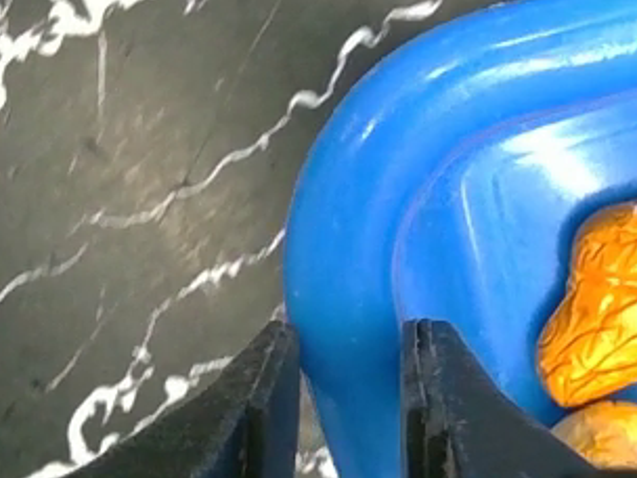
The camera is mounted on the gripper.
Q: I'd like to know how much farther point <570, 411> is than point <309, 302> from where the camera is.
[A] 8 cm
[B] 2 cm
[C] 4 cm
A: A
Q: Which is nearer in depth, point <160, 124> or point <371, 133>?
[A] point <371, 133>
[B] point <160, 124>
A: A
Q: Looking at this photo, what's the depth of point <342, 17>?
[A] 17 cm
[B] 38 cm
[C] 25 cm
[D] 12 cm
A: C
Q: What's the camera depth reading for point <137, 225>?
[A] 27 cm
[B] 16 cm
A: A
Q: Tell me how far into the scene point <78, 246> sits, measured from the camera.
[A] 46 cm
[B] 27 cm
[C] 78 cm
[D] 130 cm
A: B
